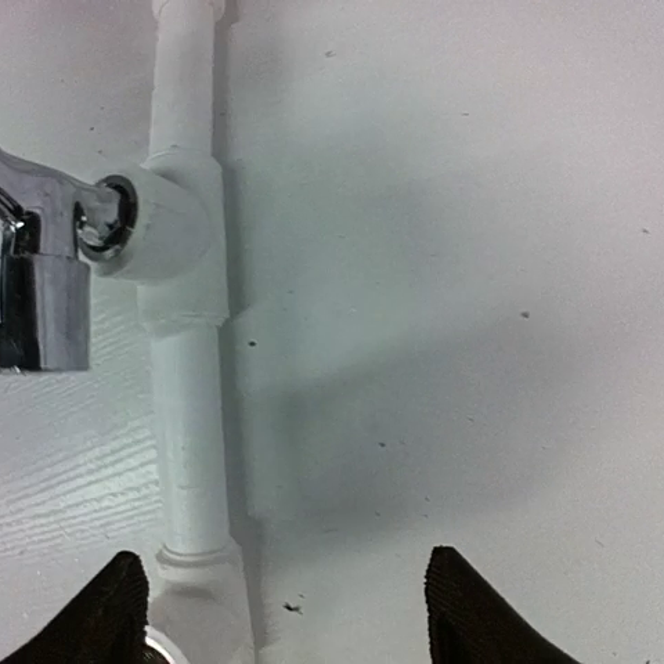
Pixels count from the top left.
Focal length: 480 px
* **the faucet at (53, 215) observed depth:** 107 millimetres
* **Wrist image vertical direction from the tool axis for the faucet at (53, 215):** up
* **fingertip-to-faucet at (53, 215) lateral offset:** left by 61 millimetres
